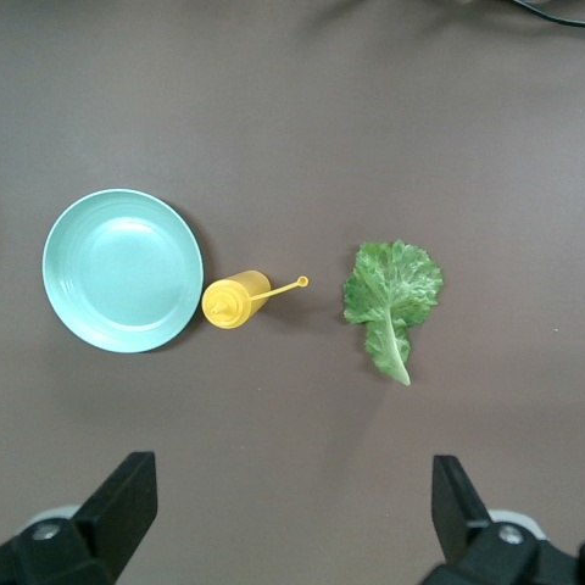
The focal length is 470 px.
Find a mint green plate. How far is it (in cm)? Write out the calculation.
Pixel: (122, 269)
Edge pixels: (123, 189), (123, 352)
Size in the image = 352 − 189 = 163 px
Real size ≈ 19.9 cm
Distance from the camera = focal length × real size ÷ size in the image = 470 × 19.9 ÷ 163 = 57.4 cm
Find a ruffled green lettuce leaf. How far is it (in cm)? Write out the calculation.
Pixel: (391, 294)
Edge pixels: (370, 355), (407, 244)
Size in the image = √((407 − 370)² + (355 − 244)²) = 117 px
Real size ≈ 14.3 cm
Distance from the camera = focal length × real size ÷ size in the image = 470 × 14.3 ÷ 117 = 57.4 cm
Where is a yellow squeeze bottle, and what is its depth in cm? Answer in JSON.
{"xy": [235, 301], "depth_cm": 44.3}
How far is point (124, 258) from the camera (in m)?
0.587
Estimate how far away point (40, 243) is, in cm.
59.5
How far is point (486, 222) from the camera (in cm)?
57.5
